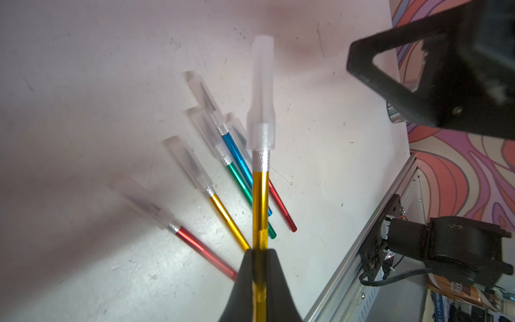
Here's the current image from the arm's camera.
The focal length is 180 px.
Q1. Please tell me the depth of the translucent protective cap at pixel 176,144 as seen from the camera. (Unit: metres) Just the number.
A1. 0.140

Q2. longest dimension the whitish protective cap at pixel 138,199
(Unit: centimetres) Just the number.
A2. 4.8

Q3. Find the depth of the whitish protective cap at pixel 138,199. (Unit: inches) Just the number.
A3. 4.9

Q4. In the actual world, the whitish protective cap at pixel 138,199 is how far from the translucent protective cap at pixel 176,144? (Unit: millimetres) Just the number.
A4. 44

